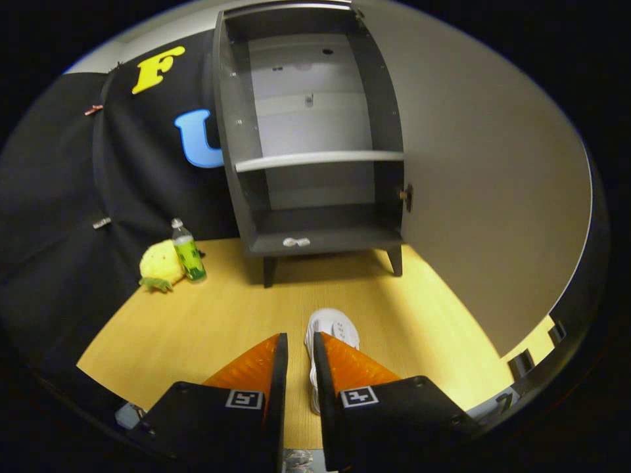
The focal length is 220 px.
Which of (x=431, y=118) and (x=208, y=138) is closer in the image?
(x=431, y=118)

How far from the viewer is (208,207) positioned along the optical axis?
2.368 feet

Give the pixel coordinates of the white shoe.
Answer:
(332, 326)

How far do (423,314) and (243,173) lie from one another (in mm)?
504

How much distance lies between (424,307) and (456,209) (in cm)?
26.5

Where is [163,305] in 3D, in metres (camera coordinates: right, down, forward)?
(-0.392, 0.204, 0.433)

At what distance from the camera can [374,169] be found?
608 mm

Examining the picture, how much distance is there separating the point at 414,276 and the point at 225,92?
2.110 ft

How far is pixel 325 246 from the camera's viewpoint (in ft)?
1.420

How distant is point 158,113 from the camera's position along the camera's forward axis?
0.523 metres

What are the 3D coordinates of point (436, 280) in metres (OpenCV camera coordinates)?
(0.312, 0.123, 0.479)

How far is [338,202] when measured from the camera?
68.6 cm

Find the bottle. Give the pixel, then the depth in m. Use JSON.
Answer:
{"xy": [188, 252], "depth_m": 0.494}

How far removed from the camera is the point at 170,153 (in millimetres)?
606

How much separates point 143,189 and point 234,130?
1.865 feet

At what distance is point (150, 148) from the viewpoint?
0.577 meters

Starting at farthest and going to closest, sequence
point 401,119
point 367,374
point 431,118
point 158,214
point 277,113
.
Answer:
point 158,214, point 277,113, point 401,119, point 431,118, point 367,374

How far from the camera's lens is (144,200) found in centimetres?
66.4

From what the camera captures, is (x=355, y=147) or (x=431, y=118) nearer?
(x=431, y=118)
